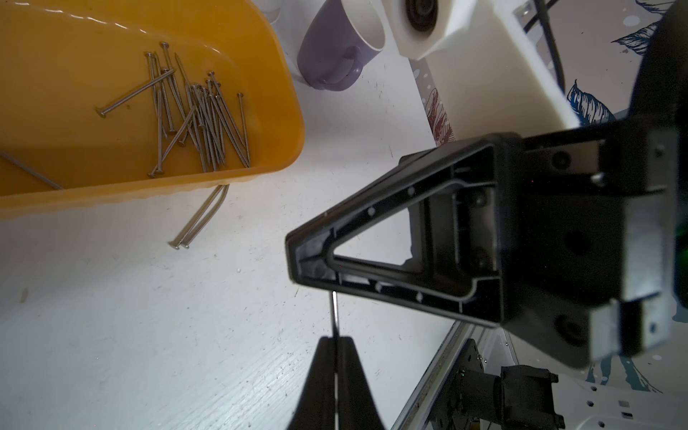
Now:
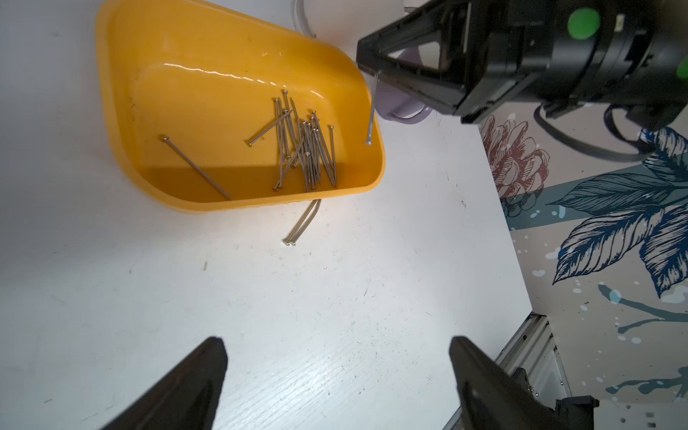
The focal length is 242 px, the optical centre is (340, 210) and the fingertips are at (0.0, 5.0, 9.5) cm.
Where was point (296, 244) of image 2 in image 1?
[192, 246]
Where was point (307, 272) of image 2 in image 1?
[212, 280]
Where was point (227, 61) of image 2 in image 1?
out of view
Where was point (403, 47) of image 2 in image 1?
out of view
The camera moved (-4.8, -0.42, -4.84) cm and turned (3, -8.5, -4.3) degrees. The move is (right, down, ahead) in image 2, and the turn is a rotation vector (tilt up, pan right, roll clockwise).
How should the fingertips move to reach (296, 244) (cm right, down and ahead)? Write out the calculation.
Match in image 1: (192, 246)
Lens distortion: small
Without the rotation = (192, 246) rotated by (-3, 8.5, 4.3) degrees = (234, 247)
Parallax in x = 234 − 296 = -62 px
Pixels from centre = 234 − 340 = -106 px
Depth = (focal length × move right − pixels from centre × move ahead) ÷ parallax = (242 × (-4.8) − (-106) × (-4.84)) ÷ (-62) = (-1161.6 − 513.04) ÷ (-62) = -1674.64 ÷ (-62) = 27.0 cm
Right of the camera ≈ -4.9 cm
Down from the camera ≈ 3.5 cm
From the fingertips = (right, down, depth) − fingertips = (-4.9, 3.5, 27.0) − (0.0, 5.0, 9.5) = (-4.9, -1.5, 17.5) cm
Between the fingers? no
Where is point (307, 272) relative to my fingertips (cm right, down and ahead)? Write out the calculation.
Match in image 1: (212, 280)
Lens distortion: small
Without the rotation = (212, 280) rotated by (-3, 8.5, 4.3) degrees = (248, 281)
Parallax in x = 248 − 307 = -59 px
Pixels from centre = 248 − 340 = -92 px
Depth = (focal length × move right − pixels from centre × move ahead) ÷ parallax = (242 × (-4.8) − (-92) × (-4.84)) ÷ (-59) = (-1161.6 − 445.28) ÷ (-59) = -1606.88 ÷ (-59) = 27.2 cm
Right of the camera ≈ -3.7 cm
Down from the camera ≈ 6.6 cm
From the fingertips = (right, down, depth) − fingertips = (-3.7, 6.6, 27.2) − (0.0, 5.0, 9.5) = (-3.7, 1.6, 17.7) cm
Between the fingers? no
